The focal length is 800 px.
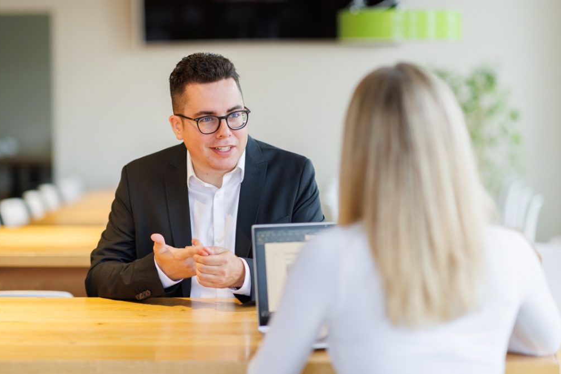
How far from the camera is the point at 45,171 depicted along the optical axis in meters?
8.06

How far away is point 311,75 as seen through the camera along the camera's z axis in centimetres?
783

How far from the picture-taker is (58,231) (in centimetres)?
467

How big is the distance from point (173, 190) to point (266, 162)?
323 mm

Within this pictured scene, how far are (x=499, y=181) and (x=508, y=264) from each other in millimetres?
6424

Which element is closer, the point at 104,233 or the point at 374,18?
the point at 104,233

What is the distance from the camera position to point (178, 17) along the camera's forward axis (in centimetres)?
774

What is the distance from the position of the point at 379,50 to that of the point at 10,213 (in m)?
4.19

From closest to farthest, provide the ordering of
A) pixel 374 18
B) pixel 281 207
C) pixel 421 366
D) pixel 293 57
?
pixel 421 366
pixel 281 207
pixel 374 18
pixel 293 57

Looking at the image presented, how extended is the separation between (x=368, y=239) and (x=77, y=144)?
6.84m

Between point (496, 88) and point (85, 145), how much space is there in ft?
13.1

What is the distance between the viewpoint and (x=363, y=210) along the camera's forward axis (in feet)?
4.99

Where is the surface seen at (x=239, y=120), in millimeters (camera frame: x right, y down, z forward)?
(-131, -213, 2561)

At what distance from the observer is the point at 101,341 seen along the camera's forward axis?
6.51 feet

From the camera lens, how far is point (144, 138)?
792 centimetres

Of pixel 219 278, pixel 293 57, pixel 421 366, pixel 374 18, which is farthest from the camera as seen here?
pixel 293 57

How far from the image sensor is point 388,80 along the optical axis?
154 centimetres

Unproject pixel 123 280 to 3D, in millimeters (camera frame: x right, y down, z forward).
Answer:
(-469, 281, 2403)

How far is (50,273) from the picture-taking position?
157 inches

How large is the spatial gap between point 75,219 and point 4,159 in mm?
3004

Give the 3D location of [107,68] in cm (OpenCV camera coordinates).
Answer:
(-171, -116, 791)

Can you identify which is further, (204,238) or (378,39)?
(378,39)

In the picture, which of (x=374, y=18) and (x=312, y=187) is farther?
(x=374, y=18)
